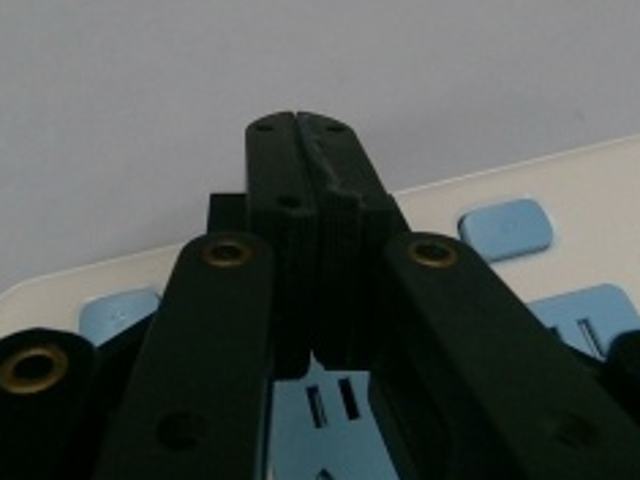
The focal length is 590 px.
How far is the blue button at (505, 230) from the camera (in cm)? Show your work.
Actual span ≈ 1.2 cm
Opposite edges: (499, 202), (511, 258)
Span in the image = sqrt((511 - 499)^2 + (258 - 202)^2) = 57 px
Distance from the camera = focal length * actual span / span in the image = 590 * 1.2 / 57 = 12.4 cm
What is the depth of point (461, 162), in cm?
16.9
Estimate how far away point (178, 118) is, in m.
0.188
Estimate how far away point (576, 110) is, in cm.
17.3
